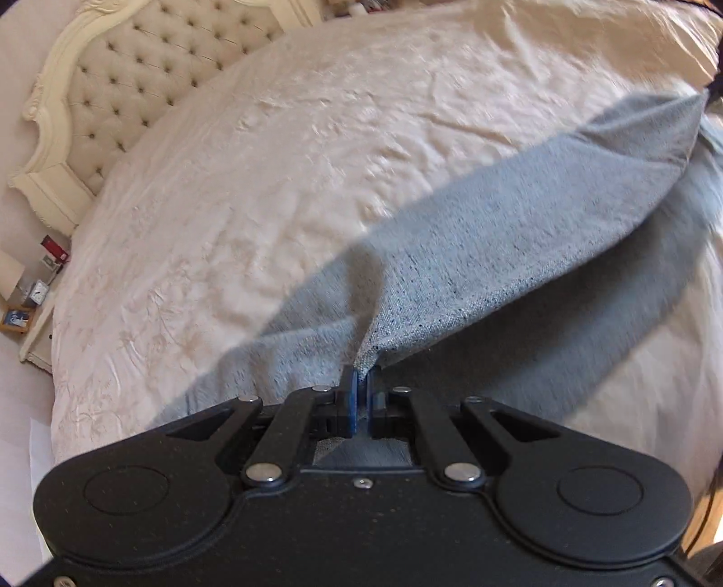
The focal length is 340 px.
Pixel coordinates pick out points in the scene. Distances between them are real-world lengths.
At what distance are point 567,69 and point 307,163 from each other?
491 millimetres

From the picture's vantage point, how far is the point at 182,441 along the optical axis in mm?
65

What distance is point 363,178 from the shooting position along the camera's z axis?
405 mm

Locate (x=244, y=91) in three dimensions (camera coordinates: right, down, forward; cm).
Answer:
(-42.2, -73.7, 100.1)

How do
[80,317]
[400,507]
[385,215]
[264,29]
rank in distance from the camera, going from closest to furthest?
[400,507] < [385,215] < [80,317] < [264,29]

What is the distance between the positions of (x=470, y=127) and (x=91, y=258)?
1078 millimetres

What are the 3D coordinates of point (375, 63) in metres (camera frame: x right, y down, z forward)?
(0.034, -0.556, 0.668)

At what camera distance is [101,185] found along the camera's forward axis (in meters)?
1.447

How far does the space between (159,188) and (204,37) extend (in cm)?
127.3

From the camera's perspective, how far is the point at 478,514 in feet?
0.157

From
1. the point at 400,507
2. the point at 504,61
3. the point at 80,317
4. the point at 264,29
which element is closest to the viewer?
the point at 400,507

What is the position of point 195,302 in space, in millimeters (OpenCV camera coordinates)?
(-215, 9, 401)

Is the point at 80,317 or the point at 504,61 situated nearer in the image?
the point at 504,61

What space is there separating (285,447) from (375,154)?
426 millimetres

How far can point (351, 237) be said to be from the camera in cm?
35.1

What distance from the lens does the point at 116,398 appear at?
37.4 cm

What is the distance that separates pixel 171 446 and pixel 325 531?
41mm

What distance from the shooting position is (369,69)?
25.62 inches

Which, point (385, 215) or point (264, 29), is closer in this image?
point (385, 215)

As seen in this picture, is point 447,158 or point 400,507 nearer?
point 400,507

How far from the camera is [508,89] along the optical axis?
424 millimetres

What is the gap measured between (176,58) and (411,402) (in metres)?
2.052

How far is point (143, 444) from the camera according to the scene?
0.061 metres
